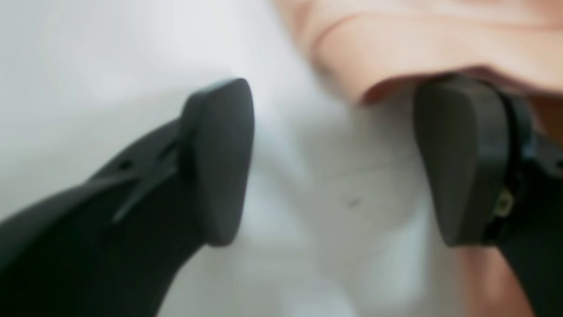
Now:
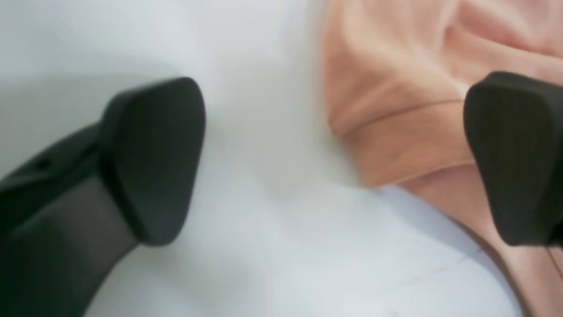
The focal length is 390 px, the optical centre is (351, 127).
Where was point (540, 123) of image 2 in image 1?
on the gripper
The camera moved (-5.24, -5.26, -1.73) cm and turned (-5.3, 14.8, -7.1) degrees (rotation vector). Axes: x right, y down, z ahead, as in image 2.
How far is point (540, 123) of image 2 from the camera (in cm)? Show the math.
In image 1: it moves with the camera, so can't triangulate
Depth ≈ 7.2 cm
